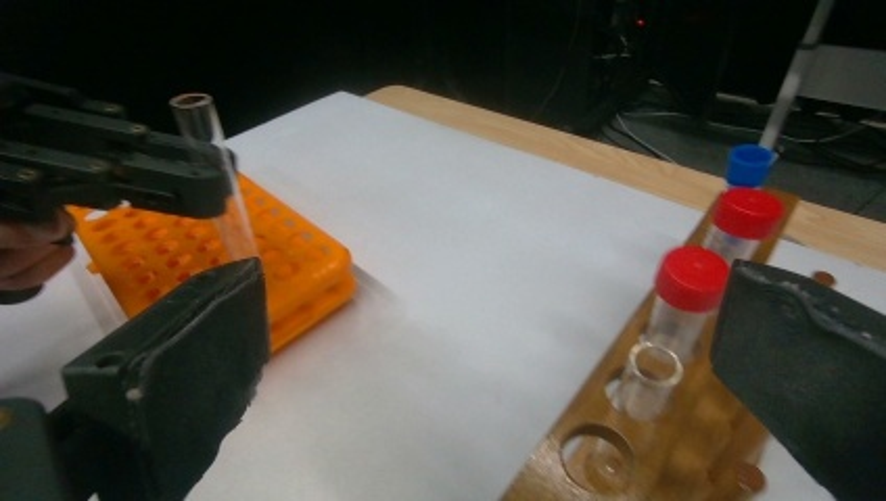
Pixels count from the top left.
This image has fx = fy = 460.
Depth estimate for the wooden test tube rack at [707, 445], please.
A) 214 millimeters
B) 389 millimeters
A
